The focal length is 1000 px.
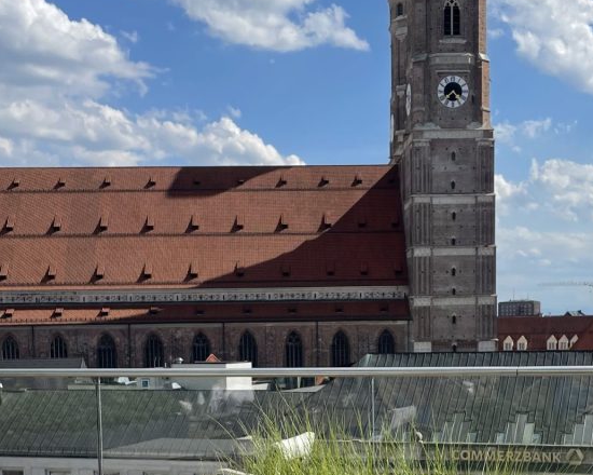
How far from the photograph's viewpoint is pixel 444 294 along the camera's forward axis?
4752 centimetres

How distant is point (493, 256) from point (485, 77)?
886cm

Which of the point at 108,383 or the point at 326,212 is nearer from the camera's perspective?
the point at 108,383

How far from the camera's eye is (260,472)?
3546 millimetres

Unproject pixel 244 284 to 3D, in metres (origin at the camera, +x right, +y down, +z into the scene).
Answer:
(-2.58, 2.32, 49.45)

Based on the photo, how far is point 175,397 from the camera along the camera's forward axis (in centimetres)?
434

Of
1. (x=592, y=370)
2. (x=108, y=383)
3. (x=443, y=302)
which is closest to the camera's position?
(x=592, y=370)

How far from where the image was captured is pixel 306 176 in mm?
54179

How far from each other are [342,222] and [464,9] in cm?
1225

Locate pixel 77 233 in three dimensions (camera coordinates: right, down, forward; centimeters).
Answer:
(-1121, -18, 5157)

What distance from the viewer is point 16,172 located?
53.8 metres

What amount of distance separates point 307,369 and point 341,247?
46431mm

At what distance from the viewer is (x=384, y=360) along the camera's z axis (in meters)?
35.2

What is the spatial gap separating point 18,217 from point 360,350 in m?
18.9

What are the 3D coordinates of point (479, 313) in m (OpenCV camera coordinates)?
(8.73, 3.63, 47.40)

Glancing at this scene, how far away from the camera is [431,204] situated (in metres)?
48.1

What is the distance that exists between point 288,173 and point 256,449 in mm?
51024

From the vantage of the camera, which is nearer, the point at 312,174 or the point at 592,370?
the point at 592,370

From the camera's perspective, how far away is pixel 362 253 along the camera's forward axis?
50.2 metres

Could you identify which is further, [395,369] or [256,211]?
[256,211]

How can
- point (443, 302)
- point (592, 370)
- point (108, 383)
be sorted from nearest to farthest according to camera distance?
point (592, 370) → point (108, 383) → point (443, 302)

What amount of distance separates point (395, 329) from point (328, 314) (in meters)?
3.32

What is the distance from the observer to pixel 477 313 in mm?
47373
